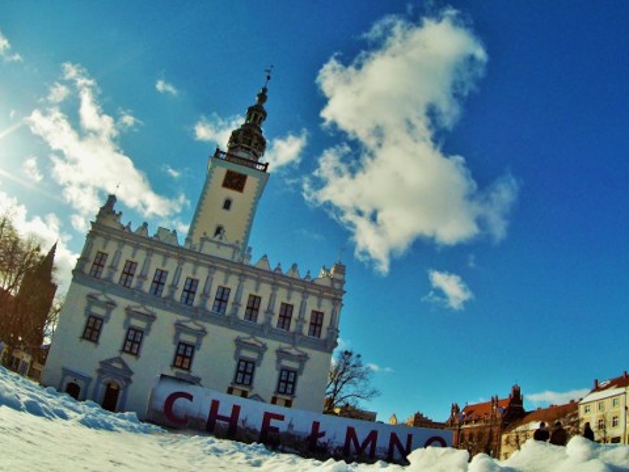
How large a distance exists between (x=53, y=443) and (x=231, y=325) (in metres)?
25.0

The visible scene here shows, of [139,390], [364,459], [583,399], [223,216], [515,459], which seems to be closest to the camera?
[515,459]

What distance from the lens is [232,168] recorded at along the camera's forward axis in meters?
38.2

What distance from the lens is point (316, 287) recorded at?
32.5 meters

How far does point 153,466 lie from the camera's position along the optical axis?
6.41m

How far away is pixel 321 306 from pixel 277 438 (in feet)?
38.7

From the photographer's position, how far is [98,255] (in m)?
30.6

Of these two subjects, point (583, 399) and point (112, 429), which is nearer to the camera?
point (112, 429)

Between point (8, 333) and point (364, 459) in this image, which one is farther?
point (8, 333)

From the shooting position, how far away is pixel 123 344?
28763 millimetres

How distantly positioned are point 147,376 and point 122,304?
4811 millimetres

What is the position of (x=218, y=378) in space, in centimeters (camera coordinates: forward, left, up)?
(2909, 598, -877)

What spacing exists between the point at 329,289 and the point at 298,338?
408 centimetres

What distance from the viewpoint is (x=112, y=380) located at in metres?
27.8

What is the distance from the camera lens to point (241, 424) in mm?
21668

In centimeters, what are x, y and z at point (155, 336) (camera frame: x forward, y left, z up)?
(2926, 998, -627)

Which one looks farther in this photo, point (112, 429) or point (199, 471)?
point (112, 429)

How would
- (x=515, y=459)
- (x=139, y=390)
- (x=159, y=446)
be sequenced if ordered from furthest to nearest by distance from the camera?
(x=139, y=390), (x=159, y=446), (x=515, y=459)

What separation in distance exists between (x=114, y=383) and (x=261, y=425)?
11285 millimetres

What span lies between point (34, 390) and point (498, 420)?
71.3 m

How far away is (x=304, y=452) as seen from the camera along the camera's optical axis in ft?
68.0

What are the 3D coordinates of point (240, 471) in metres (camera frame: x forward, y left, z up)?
(7.72, 1.22, -3.84)

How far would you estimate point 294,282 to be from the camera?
32.4 metres
